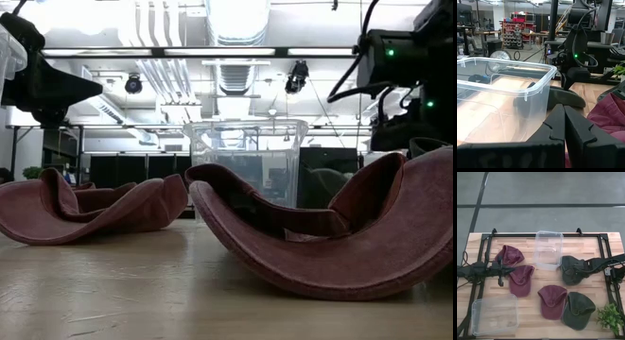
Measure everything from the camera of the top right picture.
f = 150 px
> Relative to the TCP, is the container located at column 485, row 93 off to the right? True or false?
False
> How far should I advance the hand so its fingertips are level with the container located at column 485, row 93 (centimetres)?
12.5cm
